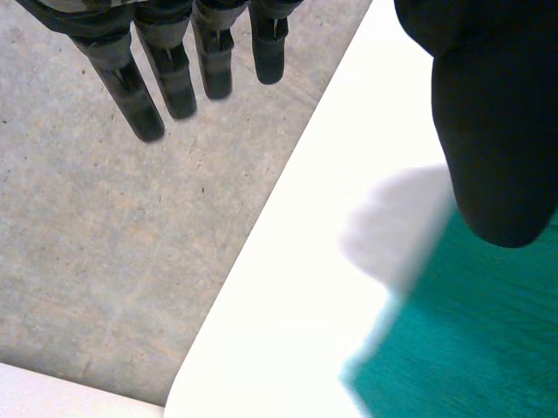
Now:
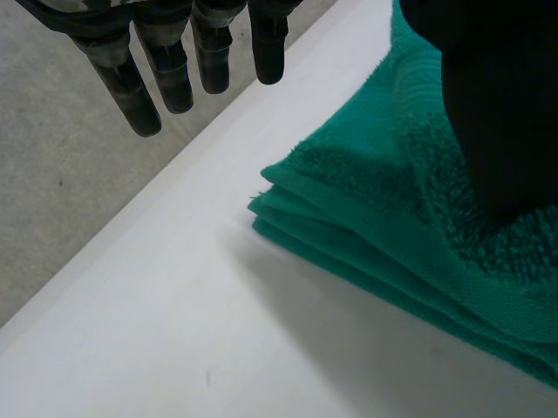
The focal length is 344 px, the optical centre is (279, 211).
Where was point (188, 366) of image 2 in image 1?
out of view
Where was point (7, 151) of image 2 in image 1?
[149, 172]
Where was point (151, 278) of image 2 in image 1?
[392, 254]
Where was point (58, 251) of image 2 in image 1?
[219, 260]
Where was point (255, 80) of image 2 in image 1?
[369, 7]
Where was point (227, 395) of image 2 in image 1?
out of view
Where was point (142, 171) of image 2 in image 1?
[276, 154]
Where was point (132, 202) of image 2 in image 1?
[276, 190]
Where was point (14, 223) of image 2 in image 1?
[174, 242]
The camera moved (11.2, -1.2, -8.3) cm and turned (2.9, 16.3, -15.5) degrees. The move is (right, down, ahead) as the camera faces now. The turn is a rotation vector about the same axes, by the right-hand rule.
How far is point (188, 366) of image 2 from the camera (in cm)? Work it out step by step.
Match in image 1: out of view, so can't triangulate
Depth by eye: about 18.6 cm
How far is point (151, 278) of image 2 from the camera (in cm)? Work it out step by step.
Match in image 1: (392, 254)
Lens distortion: small
Corrected for the turn = (392, 254) rotated by (-2.9, -16.3, 15.5) degrees = (275, 284)
Parallax in x = 275 - 151 = 124 px
Pixels from centre = 275 - 279 = -4 px
Depth = (focal length * move right - pixels from centre * move ahead) / parallax = (344 * 11.2 - (-4) * (-8.3)) / 124 = (3852.8 - 33.2) / 124 = 3819.6 / 124 = 30.8 cm
